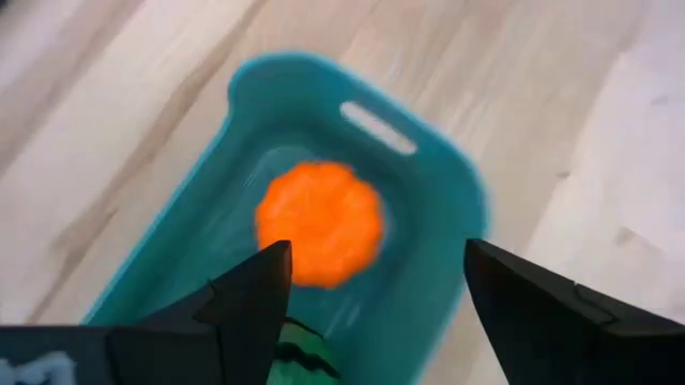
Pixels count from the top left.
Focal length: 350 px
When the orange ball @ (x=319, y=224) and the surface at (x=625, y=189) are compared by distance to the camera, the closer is the orange ball @ (x=319, y=224).
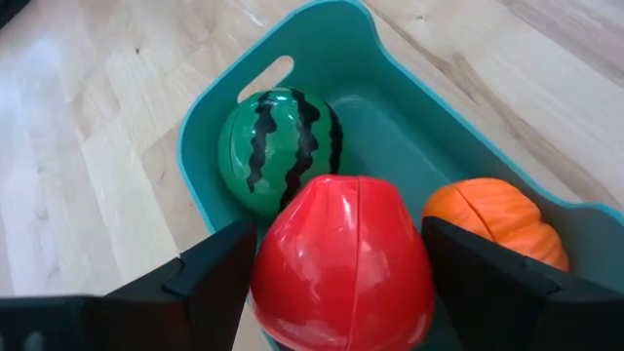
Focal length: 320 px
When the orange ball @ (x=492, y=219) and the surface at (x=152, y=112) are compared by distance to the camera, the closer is the orange ball @ (x=492, y=219).
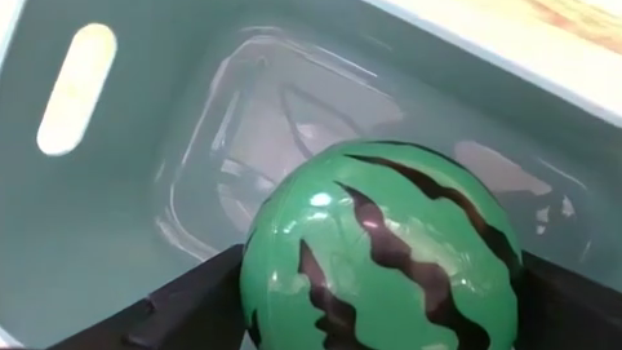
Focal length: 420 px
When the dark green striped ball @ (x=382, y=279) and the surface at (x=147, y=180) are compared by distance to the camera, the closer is the dark green striped ball @ (x=382, y=279).
